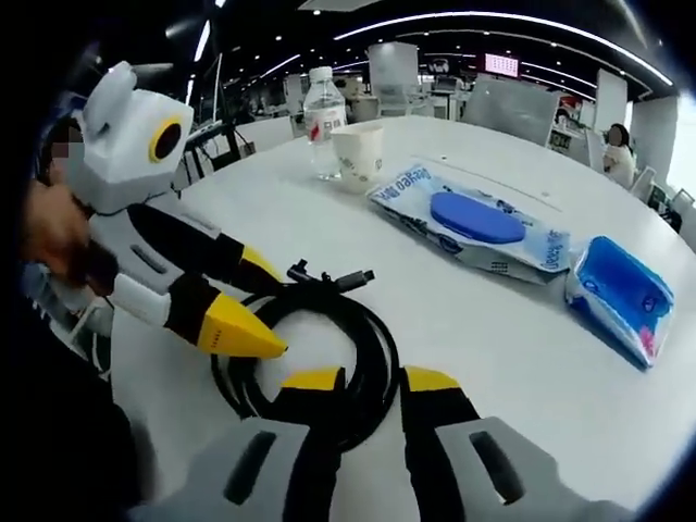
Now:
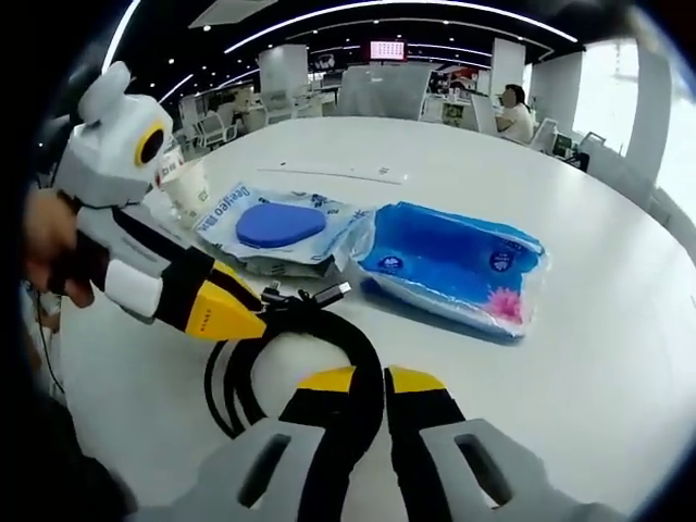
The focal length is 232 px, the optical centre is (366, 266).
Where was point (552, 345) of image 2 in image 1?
[526, 363]
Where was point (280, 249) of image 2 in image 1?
moved
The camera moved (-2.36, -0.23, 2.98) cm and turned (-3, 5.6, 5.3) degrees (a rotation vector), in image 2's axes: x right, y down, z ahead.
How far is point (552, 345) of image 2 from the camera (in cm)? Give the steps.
In image 1: (526, 363)
Lens distortion: too large to triangulate
Estimated depth ≈ 12.9 cm
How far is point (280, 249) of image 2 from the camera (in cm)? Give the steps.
In image 1: it moved, so can't triangulate
Estimated depth ≈ 20.7 cm
